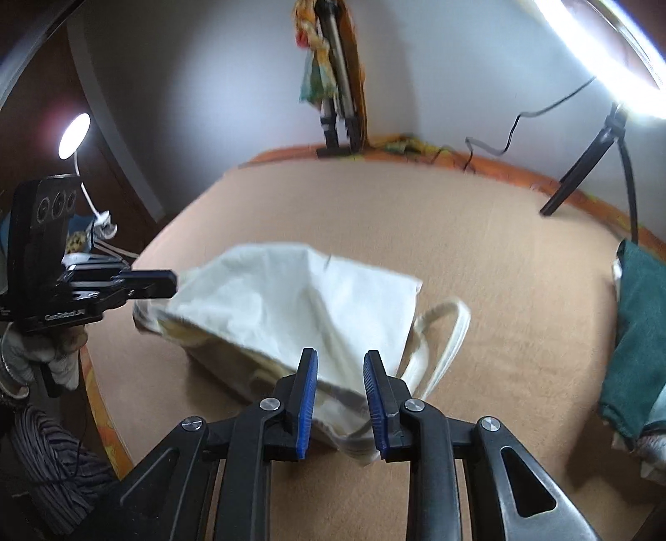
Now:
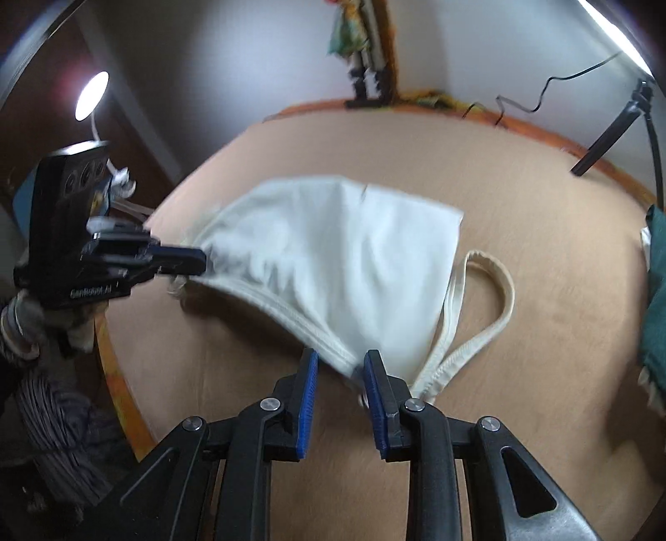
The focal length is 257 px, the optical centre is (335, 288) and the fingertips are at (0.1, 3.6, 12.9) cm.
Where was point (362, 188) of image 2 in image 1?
[326, 258]
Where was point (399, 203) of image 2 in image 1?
[360, 273]
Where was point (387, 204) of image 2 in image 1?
[349, 274]
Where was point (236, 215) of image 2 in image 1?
[211, 279]
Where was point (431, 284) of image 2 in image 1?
[387, 356]
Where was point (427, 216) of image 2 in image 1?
[385, 285]
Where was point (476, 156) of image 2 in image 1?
[442, 208]
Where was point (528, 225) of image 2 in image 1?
[491, 278]
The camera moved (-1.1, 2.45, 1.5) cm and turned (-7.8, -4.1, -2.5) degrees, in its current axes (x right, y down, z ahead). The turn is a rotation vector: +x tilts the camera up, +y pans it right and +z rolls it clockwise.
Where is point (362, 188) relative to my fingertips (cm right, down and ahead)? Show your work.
Match in image 1: (326, 258)
Lens distortion: too large to triangulate
Depth ~ 18.9 cm
Right of the camera ~ 2.1 cm
Down from the camera ~ -7.8 cm
Offset = (right, down, depth) - fingertips = (2.1, -7.8, 18.9) - (0.1, 3.6, 12.9) = (2.0, -11.4, 6.0) cm
Between the fingers? no
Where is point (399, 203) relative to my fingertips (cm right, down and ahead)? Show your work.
Match in image 1: (360, 273)
Lens distortion: too large to triangulate
Depth ~ 17.6 cm
Right of the camera ~ 4.7 cm
Down from the camera ~ -6.2 cm
Offset = (right, down, depth) - fingertips = (4.7, -6.2, 17.6) - (0.1, 3.6, 12.9) = (4.6, -9.8, 4.7) cm
Between the fingers? no
